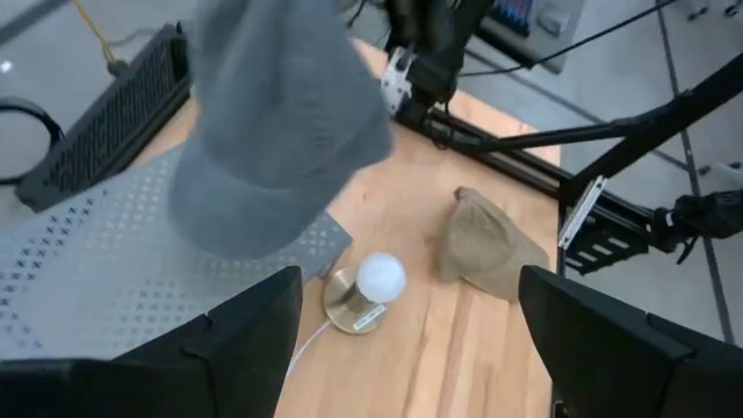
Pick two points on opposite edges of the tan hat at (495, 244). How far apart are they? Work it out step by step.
Physical span ~ 13.3 cm
Edges: (483, 289), (504, 213)
Span in pixels = sqrt((504 - 483)**2 + (289 - 213)**2) = 79 px
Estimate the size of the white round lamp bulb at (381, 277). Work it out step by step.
Physical span ~ 5.8 cm
Edges: (381, 253), (381, 302)
Span in pixels = 302 - 253 = 49 px
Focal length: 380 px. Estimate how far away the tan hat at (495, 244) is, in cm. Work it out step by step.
Distance = focal length * physical span / span in pixels = 380 * 13.3 / 79 = 64.0 cm
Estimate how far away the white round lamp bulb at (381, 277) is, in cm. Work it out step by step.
Distance = focal length * physical span / span in pixels = 380 * 5.8 / 49 = 45.0 cm
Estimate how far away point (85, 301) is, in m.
0.329
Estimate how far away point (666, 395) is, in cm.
5.8
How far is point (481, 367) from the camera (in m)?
0.570
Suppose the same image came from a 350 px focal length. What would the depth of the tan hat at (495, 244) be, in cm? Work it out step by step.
Distance = focal length * physical span / span in pixels = 350 * 13.3 / 79 = 58.9 cm
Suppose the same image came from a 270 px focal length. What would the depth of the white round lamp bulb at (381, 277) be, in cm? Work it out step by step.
Distance = focal length * physical span / span in pixels = 270 * 5.8 / 49 = 32.0 cm
